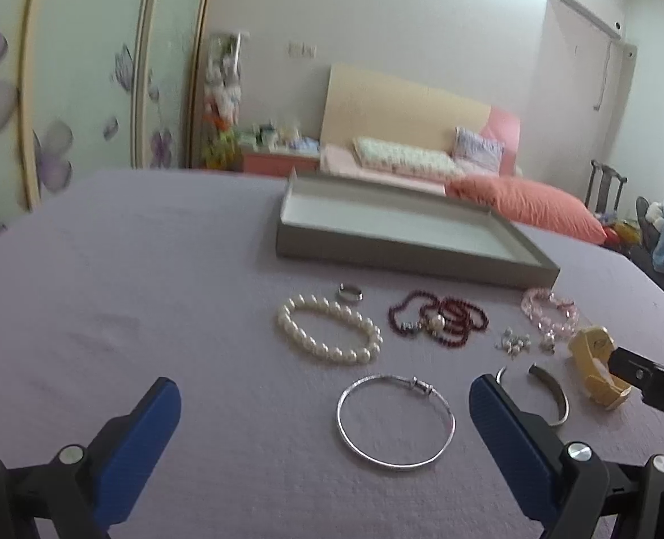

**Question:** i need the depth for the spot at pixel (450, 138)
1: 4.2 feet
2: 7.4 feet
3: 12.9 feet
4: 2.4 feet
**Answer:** 2: 7.4 feet

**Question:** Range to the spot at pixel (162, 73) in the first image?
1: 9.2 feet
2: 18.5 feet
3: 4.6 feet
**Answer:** 3: 4.6 feet

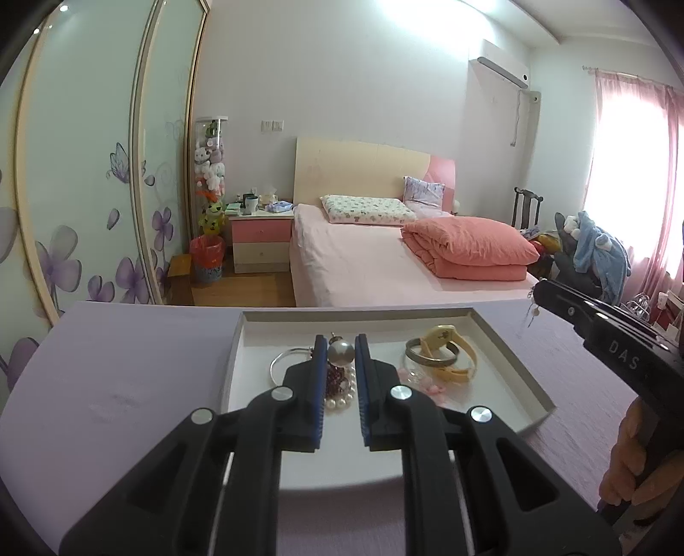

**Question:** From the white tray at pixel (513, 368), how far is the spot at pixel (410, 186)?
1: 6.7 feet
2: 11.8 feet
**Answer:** 1: 6.7 feet

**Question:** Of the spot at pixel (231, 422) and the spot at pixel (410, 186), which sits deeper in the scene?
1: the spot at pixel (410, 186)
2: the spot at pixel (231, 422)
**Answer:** 1: the spot at pixel (410, 186)

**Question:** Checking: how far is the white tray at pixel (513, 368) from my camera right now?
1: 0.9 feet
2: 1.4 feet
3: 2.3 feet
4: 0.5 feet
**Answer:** 1: 0.9 feet

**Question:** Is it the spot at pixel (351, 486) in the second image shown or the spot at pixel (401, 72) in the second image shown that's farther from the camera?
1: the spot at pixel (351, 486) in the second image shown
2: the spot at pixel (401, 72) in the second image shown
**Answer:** 2: the spot at pixel (401, 72) in the second image shown

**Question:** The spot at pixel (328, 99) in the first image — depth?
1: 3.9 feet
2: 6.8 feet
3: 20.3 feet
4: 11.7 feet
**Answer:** 2: 6.8 feet

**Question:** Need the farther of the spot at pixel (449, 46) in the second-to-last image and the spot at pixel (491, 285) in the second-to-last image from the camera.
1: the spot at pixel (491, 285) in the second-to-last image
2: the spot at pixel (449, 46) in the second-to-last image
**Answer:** 2: the spot at pixel (449, 46) in the second-to-last image

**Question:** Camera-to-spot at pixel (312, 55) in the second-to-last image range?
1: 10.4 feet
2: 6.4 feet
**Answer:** 2: 6.4 feet

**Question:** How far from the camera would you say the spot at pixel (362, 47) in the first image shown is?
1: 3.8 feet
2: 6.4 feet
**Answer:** 2: 6.4 feet

